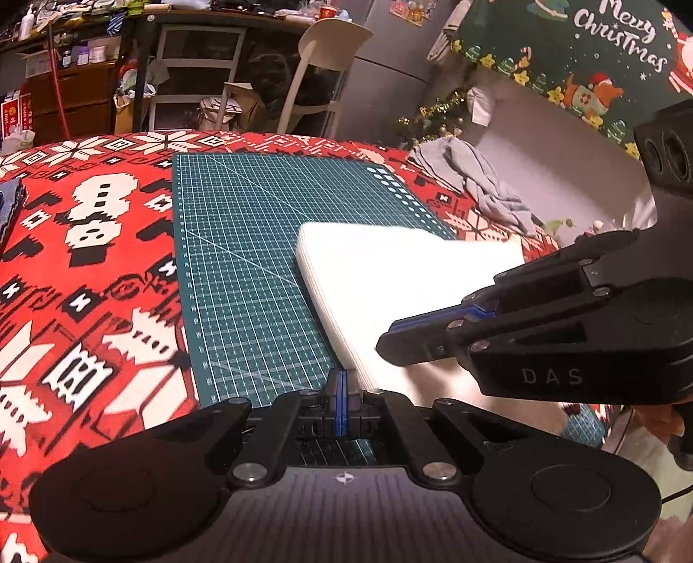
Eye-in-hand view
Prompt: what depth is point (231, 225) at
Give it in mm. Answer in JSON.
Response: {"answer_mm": 241}

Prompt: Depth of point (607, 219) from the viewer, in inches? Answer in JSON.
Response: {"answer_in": 35}

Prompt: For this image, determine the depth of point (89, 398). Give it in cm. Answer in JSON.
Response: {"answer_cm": 12}

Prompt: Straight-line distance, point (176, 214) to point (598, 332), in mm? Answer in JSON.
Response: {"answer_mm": 274}

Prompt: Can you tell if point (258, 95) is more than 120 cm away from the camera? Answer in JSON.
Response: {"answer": false}

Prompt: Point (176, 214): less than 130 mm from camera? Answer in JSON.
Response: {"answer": false}

